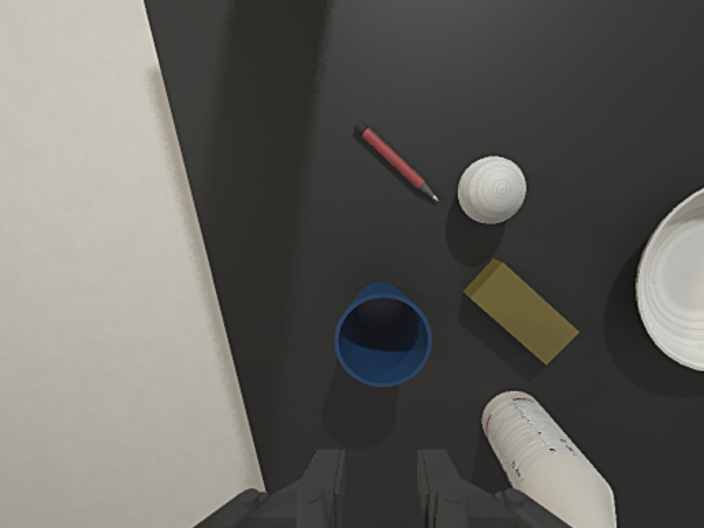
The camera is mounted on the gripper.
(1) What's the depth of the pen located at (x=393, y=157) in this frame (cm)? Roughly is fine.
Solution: Roughly 35 centimeters.
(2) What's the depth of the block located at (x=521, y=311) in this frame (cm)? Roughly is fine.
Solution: Roughly 35 centimeters.
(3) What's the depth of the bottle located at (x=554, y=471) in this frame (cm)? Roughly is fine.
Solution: Roughly 27 centimeters.
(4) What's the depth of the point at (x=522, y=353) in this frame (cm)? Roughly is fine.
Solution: Roughly 38 centimeters.
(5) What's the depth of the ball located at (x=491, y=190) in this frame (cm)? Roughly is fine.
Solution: Roughly 31 centimeters.
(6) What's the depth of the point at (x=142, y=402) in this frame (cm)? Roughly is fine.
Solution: Roughly 135 centimeters.
